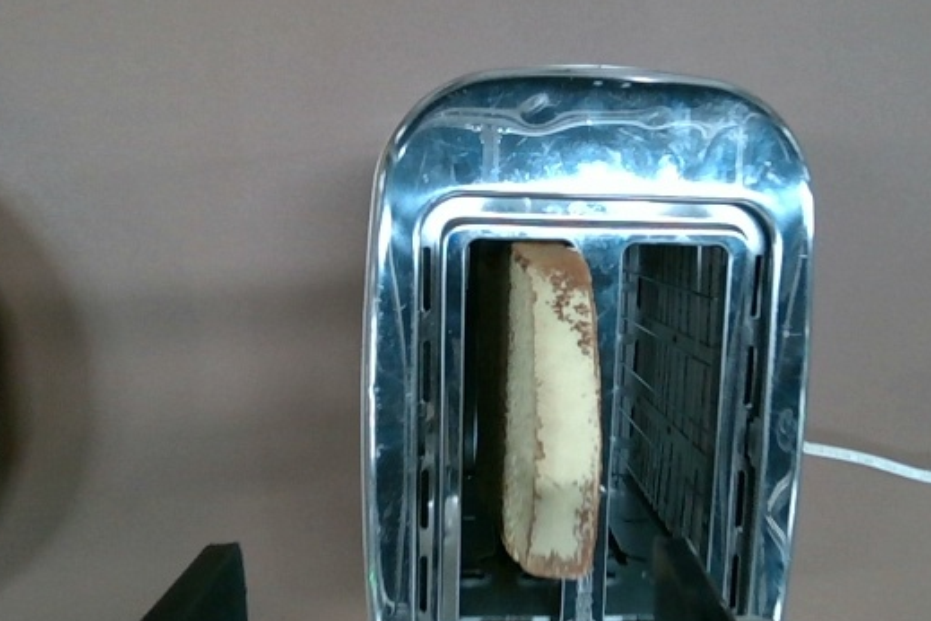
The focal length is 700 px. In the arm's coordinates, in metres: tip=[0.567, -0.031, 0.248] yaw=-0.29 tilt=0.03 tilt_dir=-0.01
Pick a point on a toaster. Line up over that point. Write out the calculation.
Toaster: at (668, 176)
Going straight down, the gripper lands at: (454, 453)
Offset right in the image ≈ 0.072 m
Offset up in the image ≈ 0.092 m
Image right, in the arm's axes = (cos(yaw), sin(yaw)) = (cos(-0.29), sin(-0.29)) = (0.958, -0.286)
Image up, in the arm's axes = (-sin(yaw), cos(yaw)) = (0.286, 0.958)
Move = offset right × image right + offset up × image up = 0.072 × (0.958, -0.286) + 0.092 × (0.286, 0.958) = (0.095, 0.068) m
Target = tip + move = (0.567, -0.031) + (0.095, 0.068) = (0.662, 0.037) m
Distance to move = √(0.095² + 0.068²) = 0.117 m
Lined up to begin with (within 0.02 m)? 0.117 ≥ 0.02, so no
